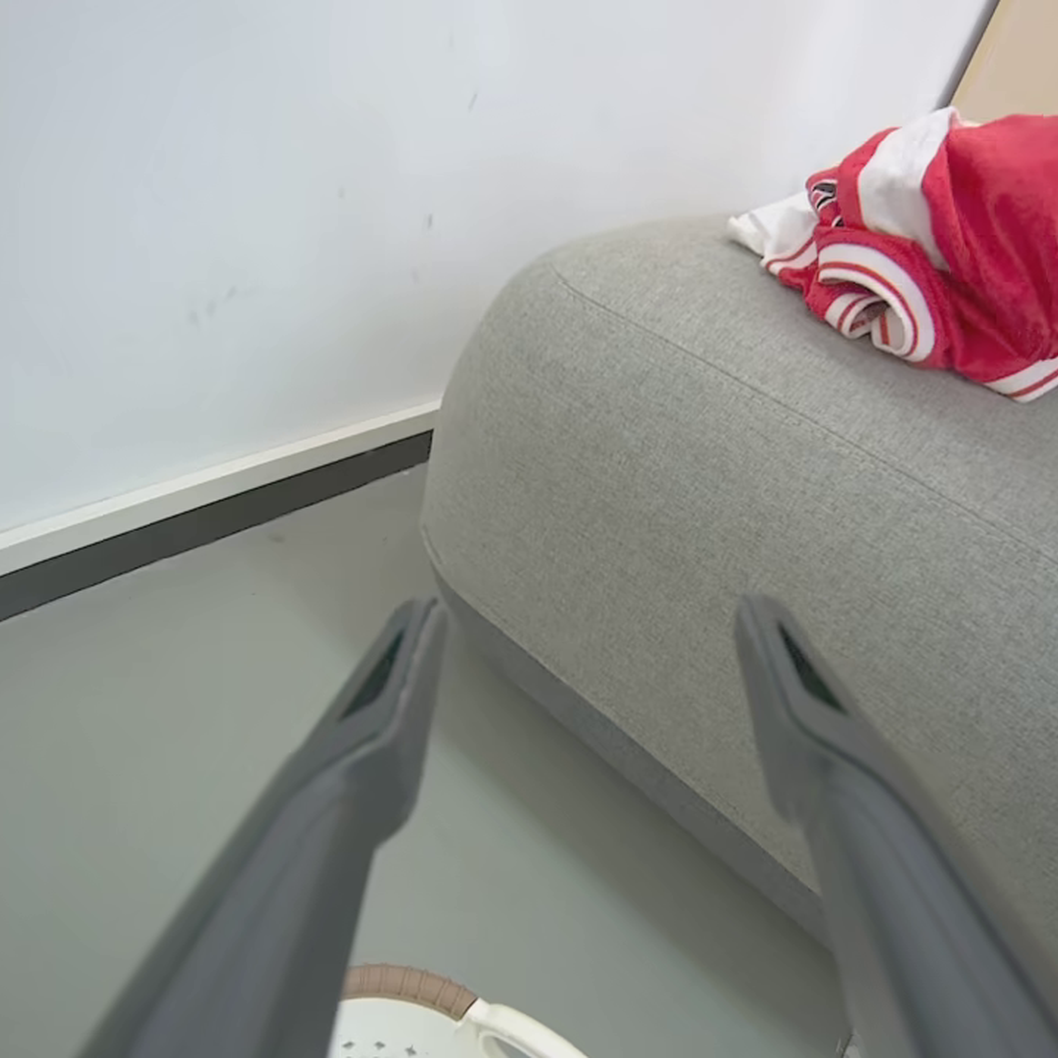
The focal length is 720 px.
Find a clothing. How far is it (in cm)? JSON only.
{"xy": [942, 244], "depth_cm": 31.9}
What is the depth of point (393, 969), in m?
0.276
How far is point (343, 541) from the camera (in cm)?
66.7
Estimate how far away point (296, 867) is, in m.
0.065
